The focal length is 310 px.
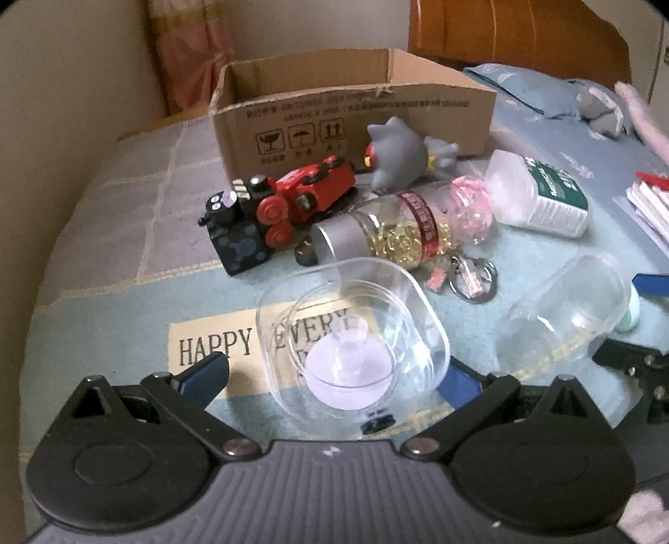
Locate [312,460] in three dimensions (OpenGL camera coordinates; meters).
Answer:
(-0.004, -0.037, -0.057)

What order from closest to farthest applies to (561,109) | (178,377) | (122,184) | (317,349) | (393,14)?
(178,377) < (317,349) < (122,184) < (561,109) < (393,14)

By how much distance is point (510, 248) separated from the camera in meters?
0.204

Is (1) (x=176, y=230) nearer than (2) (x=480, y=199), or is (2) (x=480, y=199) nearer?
(2) (x=480, y=199)

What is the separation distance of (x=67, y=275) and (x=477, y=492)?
0.298 metres

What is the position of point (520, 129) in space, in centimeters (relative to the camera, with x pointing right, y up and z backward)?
(48.9, 38.6, -62.6)

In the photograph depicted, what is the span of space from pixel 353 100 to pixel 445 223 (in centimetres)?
11.4

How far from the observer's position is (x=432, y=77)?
1.019 feet

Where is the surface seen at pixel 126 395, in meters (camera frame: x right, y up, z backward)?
(-0.066, -0.037, -0.081)

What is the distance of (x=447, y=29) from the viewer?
839mm

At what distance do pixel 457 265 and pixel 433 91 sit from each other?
0.147 m

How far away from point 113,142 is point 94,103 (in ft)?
0.330

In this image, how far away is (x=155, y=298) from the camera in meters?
0.184

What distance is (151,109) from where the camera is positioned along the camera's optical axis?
2.178 feet

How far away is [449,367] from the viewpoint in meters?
0.114

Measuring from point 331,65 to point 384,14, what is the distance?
3.140 ft

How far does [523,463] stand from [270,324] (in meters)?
0.144

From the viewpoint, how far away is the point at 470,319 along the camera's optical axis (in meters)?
0.169

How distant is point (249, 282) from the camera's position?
0.191 meters

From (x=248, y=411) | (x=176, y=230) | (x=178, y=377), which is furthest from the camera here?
(x=176, y=230)

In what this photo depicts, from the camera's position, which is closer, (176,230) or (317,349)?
(317,349)

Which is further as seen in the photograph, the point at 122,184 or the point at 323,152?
the point at 122,184

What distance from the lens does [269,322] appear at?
17.0 cm
